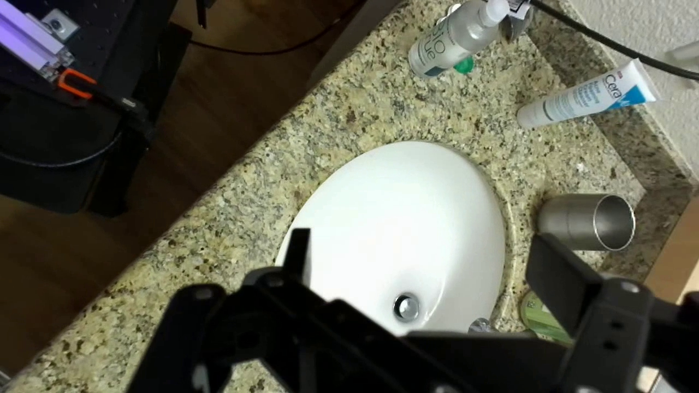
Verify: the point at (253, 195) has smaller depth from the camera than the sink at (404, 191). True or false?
True.
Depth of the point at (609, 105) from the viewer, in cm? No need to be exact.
51 cm.
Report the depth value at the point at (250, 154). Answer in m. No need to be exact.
0.49 m.
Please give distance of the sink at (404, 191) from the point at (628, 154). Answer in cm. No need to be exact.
42 cm.
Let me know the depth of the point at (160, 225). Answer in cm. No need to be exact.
125 cm.
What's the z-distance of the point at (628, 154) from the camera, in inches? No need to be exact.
28 in.
